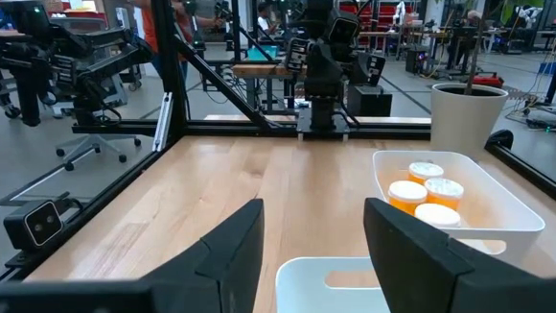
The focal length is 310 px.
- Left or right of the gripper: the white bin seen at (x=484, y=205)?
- right
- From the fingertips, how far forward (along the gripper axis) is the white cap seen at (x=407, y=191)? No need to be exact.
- about 25 cm
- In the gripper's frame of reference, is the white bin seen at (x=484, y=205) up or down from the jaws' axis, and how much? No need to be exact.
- 15 cm down
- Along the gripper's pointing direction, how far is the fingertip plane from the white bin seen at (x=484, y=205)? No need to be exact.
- about 27 cm
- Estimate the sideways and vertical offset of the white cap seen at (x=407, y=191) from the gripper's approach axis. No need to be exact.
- 13 cm right, then 12 cm down
